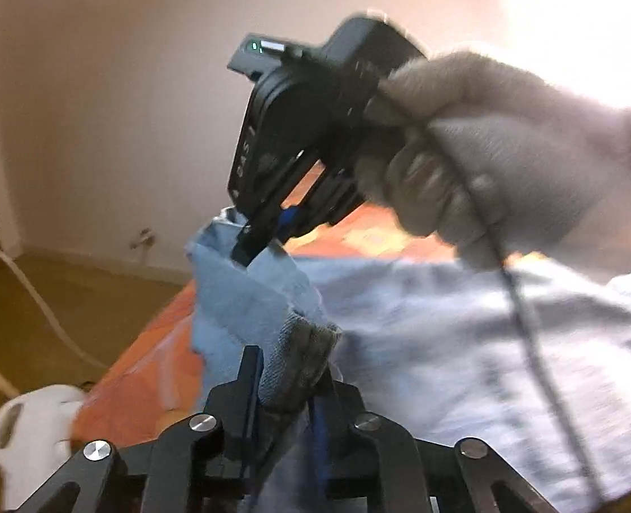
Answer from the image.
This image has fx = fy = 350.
(1) How far is the point at (368, 350) to the point at (352, 478)? [inches] Digits only.
Solution: 4.6
(2) For the point at (185, 138) and the point at (352, 478), whose distance to the camera is larger?
Solution: point at (185, 138)
(3) What's the camera's distance to the point at (437, 358)? [inches] Digits only.
Solution: 6.8
(4) In this picture, how far from the camera is the point at (368, 350)? [inches] Digits only.
Solution: 7.0
